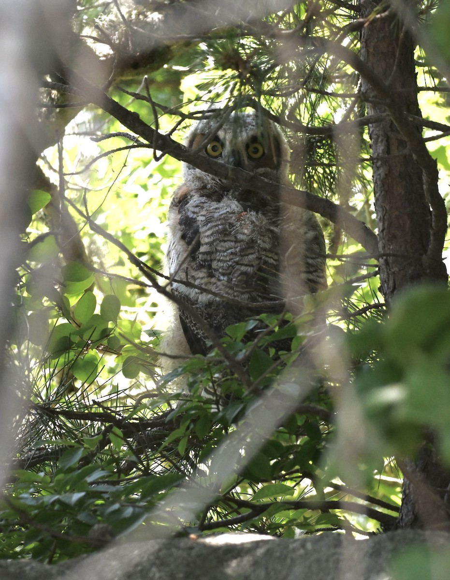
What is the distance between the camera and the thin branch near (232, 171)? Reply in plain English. Roughly 1058 millimetres from the viewpoint.
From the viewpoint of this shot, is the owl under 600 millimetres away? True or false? false
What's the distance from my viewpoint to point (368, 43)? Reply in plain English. Maybe 1126 millimetres.
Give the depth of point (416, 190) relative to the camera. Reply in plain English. 1099 millimetres, roughly.
